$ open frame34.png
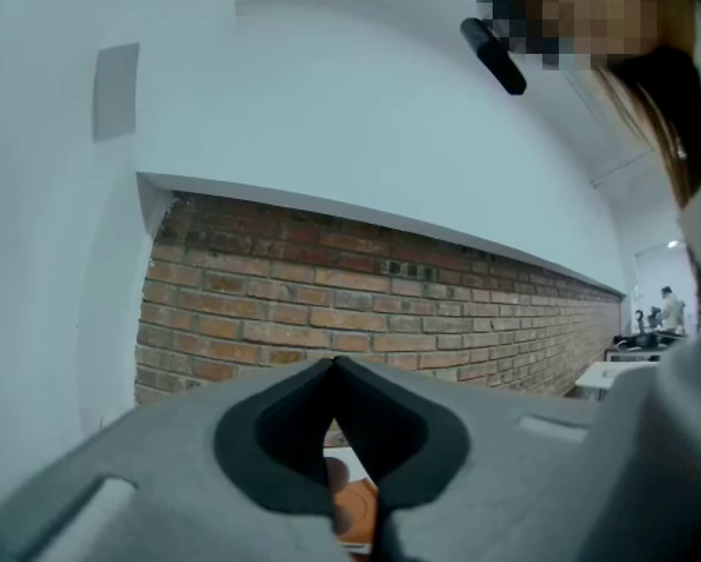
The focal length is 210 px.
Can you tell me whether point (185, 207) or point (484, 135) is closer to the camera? point (185, 207)
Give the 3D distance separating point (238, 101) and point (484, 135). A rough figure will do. roughly 1035 millimetres
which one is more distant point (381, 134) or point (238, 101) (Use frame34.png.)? point (381, 134)
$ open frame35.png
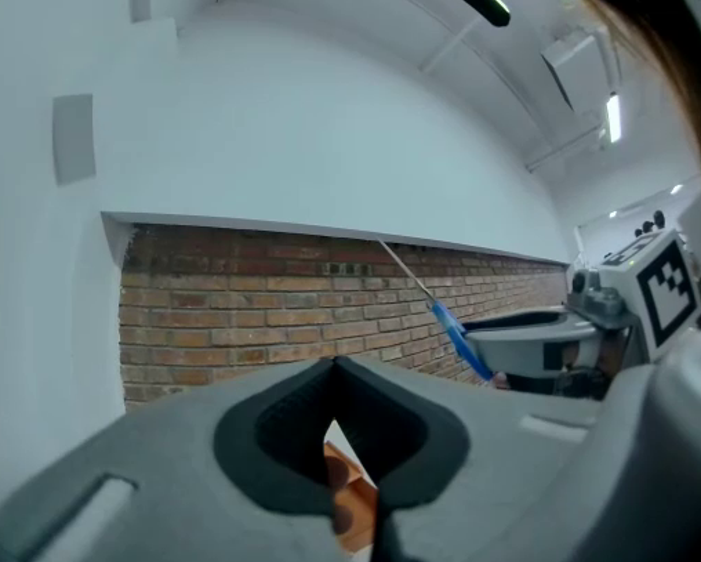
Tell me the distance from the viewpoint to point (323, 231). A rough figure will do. roughly 671 millimetres
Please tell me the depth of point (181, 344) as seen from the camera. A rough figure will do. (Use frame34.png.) roughly 442 millimetres
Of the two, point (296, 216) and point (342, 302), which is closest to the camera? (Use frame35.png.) point (296, 216)
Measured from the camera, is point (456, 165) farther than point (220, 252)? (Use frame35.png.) yes
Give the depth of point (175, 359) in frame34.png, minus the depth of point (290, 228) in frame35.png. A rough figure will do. -191 millimetres
